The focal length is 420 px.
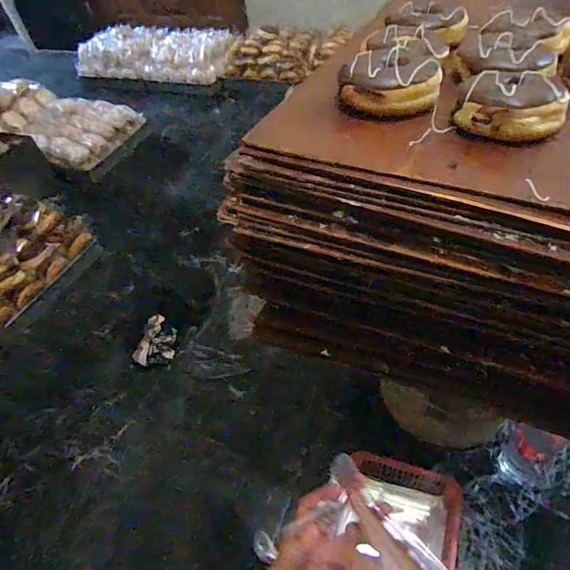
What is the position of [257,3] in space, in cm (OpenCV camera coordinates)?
(-13.4, -140.4, 214.4)

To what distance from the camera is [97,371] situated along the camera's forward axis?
1.224 metres

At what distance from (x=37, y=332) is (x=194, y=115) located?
1.304 meters

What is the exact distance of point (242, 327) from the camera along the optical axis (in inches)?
41.21

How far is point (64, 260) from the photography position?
4.056ft

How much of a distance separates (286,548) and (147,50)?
8.163ft

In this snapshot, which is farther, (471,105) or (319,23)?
(319,23)

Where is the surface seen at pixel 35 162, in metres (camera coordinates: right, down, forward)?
(-0.953, -0.466, 1.657)

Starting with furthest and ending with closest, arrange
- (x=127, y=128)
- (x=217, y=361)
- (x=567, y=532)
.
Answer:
(x=127, y=128) > (x=217, y=361) > (x=567, y=532)

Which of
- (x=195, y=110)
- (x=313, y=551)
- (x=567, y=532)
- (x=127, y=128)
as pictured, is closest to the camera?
(x=313, y=551)

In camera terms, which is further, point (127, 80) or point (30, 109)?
point (127, 80)

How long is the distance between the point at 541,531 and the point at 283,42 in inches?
78.32

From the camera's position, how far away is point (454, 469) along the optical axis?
2.567ft

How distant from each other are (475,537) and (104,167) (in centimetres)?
170.9

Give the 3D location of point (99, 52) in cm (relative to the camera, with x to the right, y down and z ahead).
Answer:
(-94.9, -118.8, 221.6)

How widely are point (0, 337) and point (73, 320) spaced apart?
0.612ft

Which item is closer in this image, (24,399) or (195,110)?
(24,399)

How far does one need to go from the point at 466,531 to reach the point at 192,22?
2641 mm

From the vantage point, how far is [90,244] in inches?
51.88

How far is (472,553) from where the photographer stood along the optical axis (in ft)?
2.295

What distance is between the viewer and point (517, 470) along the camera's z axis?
29.95 inches

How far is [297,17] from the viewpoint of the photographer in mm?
2116

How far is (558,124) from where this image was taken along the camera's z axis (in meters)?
0.358
